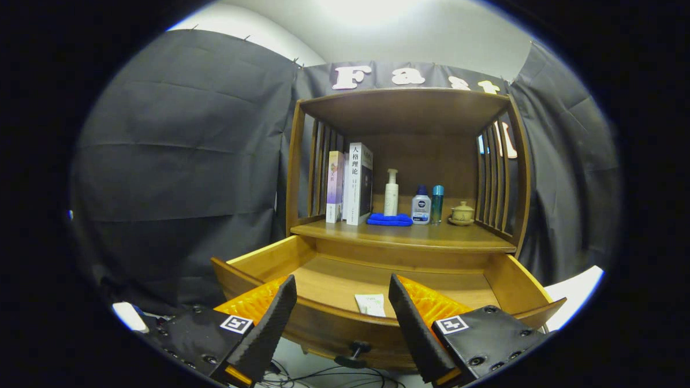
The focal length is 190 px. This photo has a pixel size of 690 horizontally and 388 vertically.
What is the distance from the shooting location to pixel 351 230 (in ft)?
1.51

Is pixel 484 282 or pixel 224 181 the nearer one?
pixel 484 282

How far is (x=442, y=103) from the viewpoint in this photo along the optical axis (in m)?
0.40

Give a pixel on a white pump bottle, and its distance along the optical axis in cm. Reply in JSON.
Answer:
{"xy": [391, 192], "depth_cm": 59.3}

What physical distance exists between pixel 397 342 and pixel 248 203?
0.93 m

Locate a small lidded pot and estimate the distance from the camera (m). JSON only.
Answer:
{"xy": [462, 213], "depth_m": 0.510}

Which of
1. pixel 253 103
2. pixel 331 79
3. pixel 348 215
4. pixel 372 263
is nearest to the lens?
pixel 372 263

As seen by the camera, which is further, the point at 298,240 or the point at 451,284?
the point at 298,240

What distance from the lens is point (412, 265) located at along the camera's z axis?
41.9 centimetres

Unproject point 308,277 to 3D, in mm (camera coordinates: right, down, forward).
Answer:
(-84, 217, 388)

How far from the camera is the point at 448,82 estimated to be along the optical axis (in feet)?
3.32

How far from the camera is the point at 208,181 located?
0.71 meters

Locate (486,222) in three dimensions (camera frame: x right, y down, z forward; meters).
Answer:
(0.447, 0.096, 0.469)

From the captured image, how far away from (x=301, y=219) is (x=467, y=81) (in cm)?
163.9

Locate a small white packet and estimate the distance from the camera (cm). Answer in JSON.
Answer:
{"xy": [370, 305], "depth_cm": 27.8}

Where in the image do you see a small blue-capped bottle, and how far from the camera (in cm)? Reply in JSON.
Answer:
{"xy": [421, 206], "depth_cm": 55.0}

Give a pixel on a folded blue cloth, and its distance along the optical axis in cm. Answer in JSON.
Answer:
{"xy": [389, 219], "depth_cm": 53.3}

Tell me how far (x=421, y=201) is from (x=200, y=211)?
89.4 cm

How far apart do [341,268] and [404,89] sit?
533 millimetres

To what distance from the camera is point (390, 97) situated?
414 mm

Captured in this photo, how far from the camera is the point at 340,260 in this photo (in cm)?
49.4

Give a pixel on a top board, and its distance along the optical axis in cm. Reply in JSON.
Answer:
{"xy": [406, 100], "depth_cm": 42.0}

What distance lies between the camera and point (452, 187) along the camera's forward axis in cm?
62.1
